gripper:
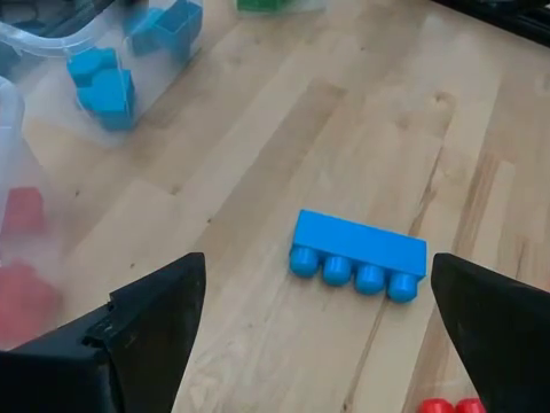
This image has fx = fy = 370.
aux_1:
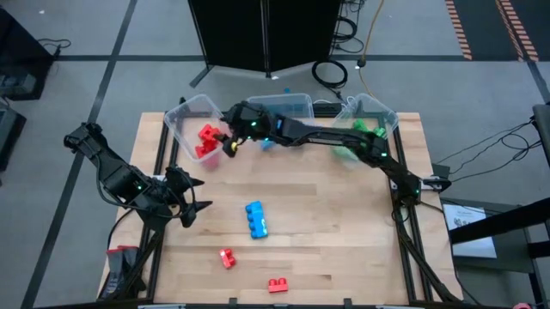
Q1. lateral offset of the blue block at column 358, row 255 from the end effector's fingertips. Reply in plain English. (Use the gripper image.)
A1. For the blue block at column 358, row 255: 2.5 inches to the right.

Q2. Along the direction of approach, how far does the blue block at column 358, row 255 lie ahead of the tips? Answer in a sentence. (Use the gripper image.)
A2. I'd say 8.6 inches.

